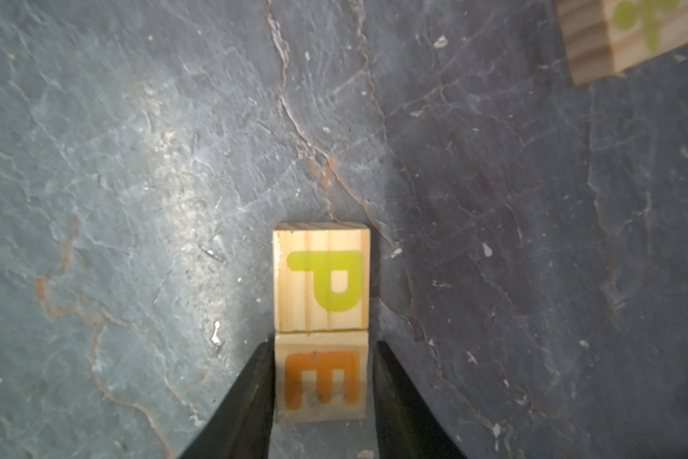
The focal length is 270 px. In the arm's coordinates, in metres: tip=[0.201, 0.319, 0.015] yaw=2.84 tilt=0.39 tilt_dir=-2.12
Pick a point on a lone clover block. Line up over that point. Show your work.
Lone clover block: at (628, 28)
Where the gripper would land: (326, 364)
Gap right in the picture ≈ 0.093 m
Gap up in the picture ≈ 0.105 m
Picture right, in the arm's axes = (cos(yaw), sin(yaw)) = (cos(2.84), sin(2.84)) = (-0.955, 0.297)
Picture up, in the arm's axes = (-sin(yaw), cos(yaw)) = (-0.297, -0.955)
Move = gap right × picture right + gap up × picture up = 0.093 × (-0.955, 0.297) + 0.105 × (-0.297, -0.955) = (-0.120, -0.073) m
Target = tip + move = (0.201, 0.319) + (-0.120, -0.073) = (0.081, 0.246) m
Distance to move = √((-0.120)² + (-0.073)²) = 0.140 m
Lined up before moving (within 0.02 m)? 0.140 ≥ 0.02, so no
